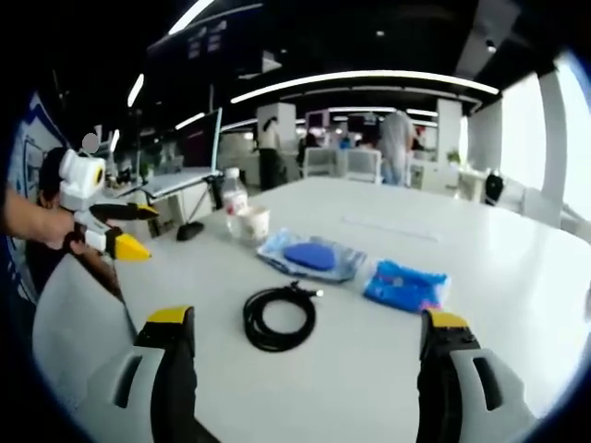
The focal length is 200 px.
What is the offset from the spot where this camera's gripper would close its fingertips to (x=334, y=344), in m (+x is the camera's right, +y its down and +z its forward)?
(0.027, 0.098, 0.087)

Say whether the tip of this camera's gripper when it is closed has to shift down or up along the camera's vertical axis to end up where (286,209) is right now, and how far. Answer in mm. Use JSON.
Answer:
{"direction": "up", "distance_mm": 106}

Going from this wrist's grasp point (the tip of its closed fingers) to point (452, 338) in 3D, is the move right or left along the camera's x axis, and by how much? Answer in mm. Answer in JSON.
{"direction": "right", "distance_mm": 57}

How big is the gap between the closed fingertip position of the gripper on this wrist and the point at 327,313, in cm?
16.0

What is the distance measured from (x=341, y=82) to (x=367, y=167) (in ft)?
12.17

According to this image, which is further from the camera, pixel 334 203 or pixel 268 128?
pixel 268 128

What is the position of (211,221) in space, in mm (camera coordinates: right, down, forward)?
(-312, -9, 603)

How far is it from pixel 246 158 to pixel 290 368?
15.490 ft

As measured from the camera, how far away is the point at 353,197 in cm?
81.0

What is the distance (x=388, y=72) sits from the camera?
9.095ft

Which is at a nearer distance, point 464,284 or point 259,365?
point 259,365

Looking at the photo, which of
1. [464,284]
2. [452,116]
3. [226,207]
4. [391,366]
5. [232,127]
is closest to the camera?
[391,366]

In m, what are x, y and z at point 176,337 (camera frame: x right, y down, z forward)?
(-0.058, 0.051, 0.064)

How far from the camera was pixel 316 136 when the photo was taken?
124.28 inches

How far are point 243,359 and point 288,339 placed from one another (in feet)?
0.21

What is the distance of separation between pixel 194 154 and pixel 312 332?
2.702ft

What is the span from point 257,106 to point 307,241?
614.7 cm

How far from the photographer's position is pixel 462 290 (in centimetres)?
26.5

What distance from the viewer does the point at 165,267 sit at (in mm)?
365

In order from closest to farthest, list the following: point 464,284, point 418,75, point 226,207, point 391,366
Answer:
point 391,366 → point 464,284 → point 226,207 → point 418,75

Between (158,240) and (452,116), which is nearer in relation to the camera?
(158,240)

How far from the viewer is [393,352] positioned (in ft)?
0.63

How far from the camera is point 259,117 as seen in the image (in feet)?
16.58

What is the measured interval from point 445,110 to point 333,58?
132.34 inches

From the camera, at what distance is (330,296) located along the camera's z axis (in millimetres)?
299

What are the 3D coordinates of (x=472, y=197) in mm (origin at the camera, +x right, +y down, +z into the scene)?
(3276, -522, 2755)

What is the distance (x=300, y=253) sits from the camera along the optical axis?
401mm
